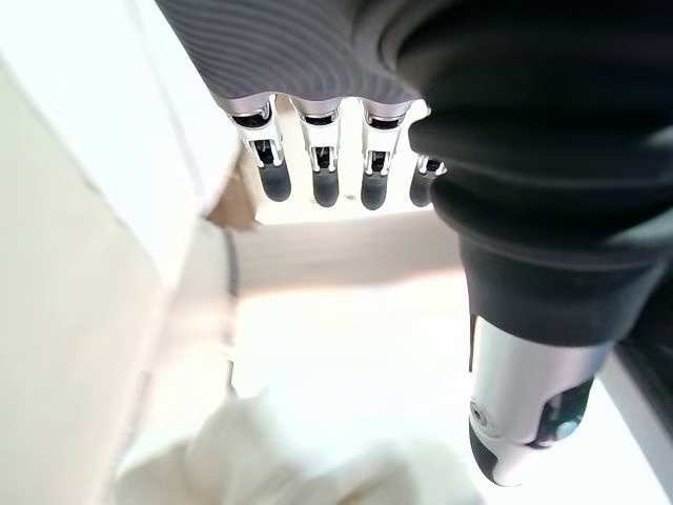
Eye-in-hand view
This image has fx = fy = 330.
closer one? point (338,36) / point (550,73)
Point (550,73)
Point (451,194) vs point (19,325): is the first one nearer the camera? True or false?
True
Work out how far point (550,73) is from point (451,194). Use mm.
About 23 mm
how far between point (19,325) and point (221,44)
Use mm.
About 495 mm
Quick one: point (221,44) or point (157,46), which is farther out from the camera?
Point (157,46)
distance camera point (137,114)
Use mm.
About 690 mm
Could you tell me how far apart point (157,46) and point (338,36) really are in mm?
About 961 mm
